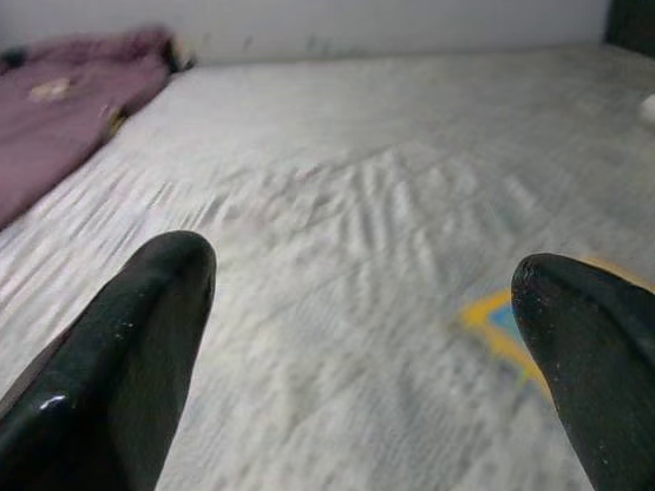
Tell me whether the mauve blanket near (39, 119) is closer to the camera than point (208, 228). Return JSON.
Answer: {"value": false}
